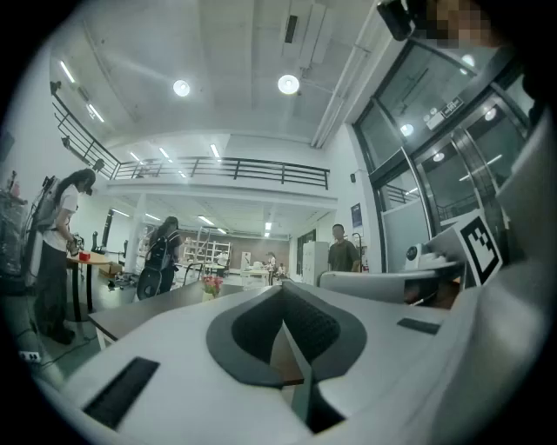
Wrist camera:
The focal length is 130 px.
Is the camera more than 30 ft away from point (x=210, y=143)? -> no
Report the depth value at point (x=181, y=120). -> 11.0 ft
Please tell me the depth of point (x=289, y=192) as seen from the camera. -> 10.0 ft
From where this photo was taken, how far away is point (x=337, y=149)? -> 10.4 ft
